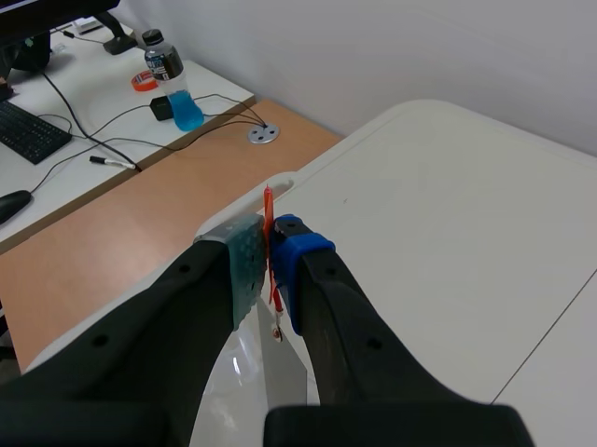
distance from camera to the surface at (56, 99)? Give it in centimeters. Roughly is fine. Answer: Around 110 centimeters.
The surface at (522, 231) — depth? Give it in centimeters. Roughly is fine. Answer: Approximately 32 centimeters.
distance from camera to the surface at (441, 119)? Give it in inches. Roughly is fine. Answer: The camera is 17 inches from the surface at (441, 119).
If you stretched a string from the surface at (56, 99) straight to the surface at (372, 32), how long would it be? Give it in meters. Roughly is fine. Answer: Around 1.02 meters, point to point.
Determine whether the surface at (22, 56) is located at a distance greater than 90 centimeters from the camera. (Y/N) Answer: Y
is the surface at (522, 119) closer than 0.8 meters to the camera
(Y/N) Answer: Y
